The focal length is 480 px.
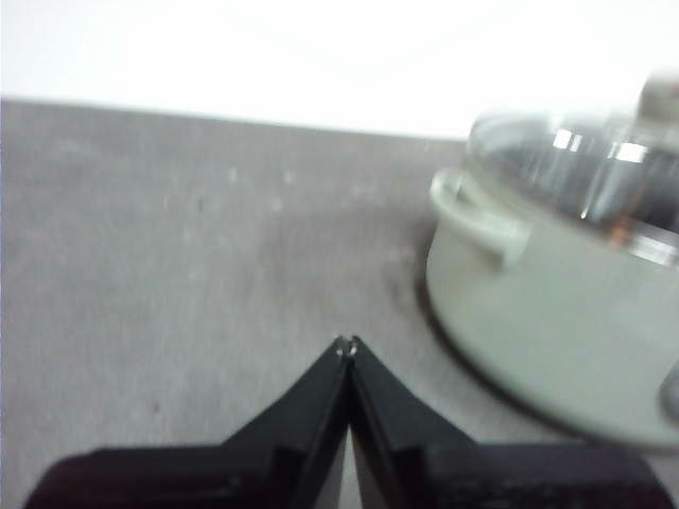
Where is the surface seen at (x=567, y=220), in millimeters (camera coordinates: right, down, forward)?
(115, -18, 254)

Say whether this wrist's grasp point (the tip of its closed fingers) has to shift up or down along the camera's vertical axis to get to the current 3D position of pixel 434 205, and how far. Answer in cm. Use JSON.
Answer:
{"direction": "up", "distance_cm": 5.7}

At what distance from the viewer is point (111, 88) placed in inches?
26.74

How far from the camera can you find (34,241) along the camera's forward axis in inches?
15.88

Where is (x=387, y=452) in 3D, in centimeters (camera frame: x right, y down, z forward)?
(0.6, 3.1, 7.6)

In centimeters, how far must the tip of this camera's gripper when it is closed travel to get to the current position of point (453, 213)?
16.6

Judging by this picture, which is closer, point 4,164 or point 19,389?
point 19,389

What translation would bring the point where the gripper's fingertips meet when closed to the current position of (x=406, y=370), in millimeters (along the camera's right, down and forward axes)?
(42, 55, 207)

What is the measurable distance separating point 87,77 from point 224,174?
278 mm

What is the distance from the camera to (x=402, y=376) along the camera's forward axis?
33.5cm

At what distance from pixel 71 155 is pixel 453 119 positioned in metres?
0.554

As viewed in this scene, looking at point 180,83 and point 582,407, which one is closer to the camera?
point 582,407

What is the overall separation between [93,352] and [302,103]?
527 millimetres

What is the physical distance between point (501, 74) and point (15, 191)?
0.671m

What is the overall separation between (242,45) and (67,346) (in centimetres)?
50.8

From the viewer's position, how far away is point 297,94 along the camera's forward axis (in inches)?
28.69

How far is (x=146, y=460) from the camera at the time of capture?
0.055 metres

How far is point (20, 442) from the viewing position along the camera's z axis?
254 millimetres

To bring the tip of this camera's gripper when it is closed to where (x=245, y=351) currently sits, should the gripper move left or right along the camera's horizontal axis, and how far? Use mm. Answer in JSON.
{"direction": "left", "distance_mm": 70}

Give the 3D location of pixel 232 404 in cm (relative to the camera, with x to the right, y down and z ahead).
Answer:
(-7.0, 9.1, 29.5)

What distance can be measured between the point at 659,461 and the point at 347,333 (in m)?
0.217

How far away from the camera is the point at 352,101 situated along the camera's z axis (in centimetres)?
74.8

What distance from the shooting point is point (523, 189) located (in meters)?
0.274

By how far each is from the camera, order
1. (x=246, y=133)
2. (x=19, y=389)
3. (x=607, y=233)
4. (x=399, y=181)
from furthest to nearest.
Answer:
(x=246, y=133), (x=399, y=181), (x=19, y=389), (x=607, y=233)

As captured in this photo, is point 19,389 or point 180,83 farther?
point 180,83

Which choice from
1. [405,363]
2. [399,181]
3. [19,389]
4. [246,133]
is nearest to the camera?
[19,389]

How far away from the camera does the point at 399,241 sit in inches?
19.31
